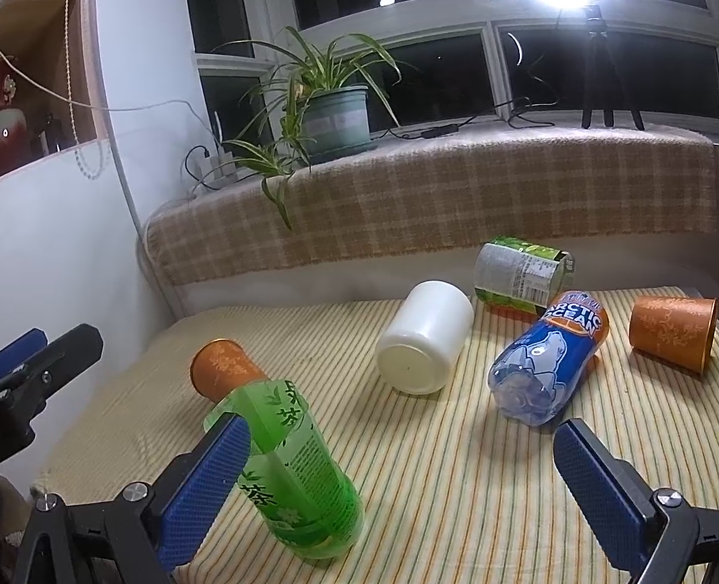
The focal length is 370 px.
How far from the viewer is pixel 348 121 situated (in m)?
0.573

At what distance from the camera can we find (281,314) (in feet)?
1.865

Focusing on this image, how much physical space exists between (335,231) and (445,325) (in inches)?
9.88

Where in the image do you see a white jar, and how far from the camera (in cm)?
[426,336], 30.3 cm

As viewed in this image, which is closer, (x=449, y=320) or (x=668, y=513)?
(x=668, y=513)

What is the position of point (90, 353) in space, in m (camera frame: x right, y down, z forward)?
(-0.126, 0.026, 0.135)

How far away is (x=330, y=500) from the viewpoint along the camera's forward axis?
0.189 metres

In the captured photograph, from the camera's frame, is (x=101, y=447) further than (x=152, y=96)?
No

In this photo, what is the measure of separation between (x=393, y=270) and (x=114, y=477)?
45.6 centimetres

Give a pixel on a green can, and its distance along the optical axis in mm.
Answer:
[521, 270], 358 mm

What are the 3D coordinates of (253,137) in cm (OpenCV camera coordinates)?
(-38.5, -54.4, 118.2)

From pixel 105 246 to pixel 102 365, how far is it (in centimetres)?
21.8

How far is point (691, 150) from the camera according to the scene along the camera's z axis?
0.964 ft

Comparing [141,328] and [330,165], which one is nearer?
[330,165]

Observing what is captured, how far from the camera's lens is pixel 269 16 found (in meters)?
1.028

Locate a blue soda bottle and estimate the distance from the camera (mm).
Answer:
(548, 366), 235 mm

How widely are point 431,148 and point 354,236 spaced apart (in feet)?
0.533

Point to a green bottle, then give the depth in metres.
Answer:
[295, 464], 0.170 metres

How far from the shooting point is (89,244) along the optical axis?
537 millimetres

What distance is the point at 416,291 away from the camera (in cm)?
36.6

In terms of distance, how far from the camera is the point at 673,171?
12.52 inches
